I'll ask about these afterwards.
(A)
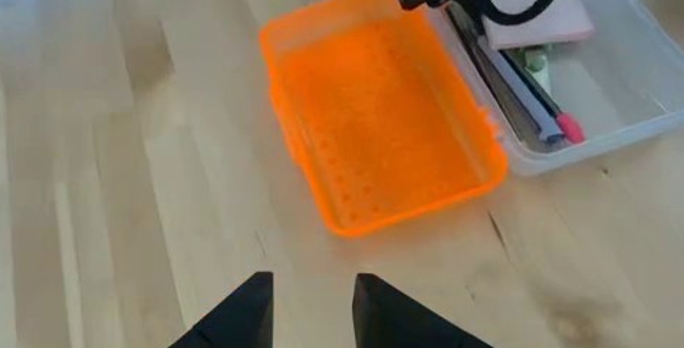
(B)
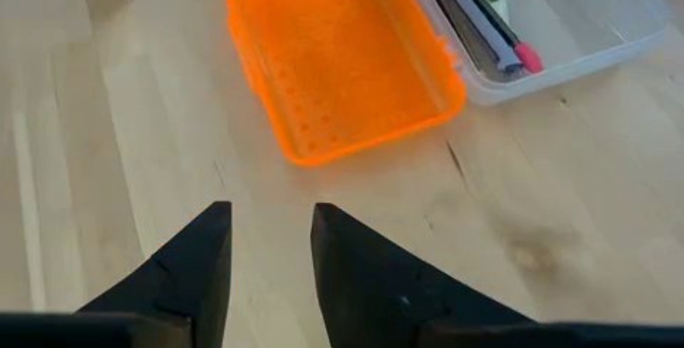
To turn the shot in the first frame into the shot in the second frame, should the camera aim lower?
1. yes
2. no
1
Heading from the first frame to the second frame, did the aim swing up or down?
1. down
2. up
1
